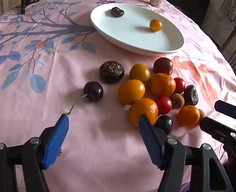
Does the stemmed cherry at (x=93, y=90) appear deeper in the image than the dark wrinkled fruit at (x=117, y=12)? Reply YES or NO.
NO

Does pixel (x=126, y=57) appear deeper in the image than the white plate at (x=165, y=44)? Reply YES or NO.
NO

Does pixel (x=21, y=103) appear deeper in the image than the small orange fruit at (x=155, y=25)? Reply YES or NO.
NO

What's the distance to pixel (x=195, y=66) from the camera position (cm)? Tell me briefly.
Pixel (x=195, y=66) is at a depth of 28.2 centimetres.

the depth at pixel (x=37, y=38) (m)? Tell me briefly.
Pixel (x=37, y=38) is at a depth of 0.238 metres.

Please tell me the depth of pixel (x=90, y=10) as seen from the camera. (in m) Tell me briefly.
In this image, the depth of pixel (x=90, y=10) is roughly 0.333 metres.

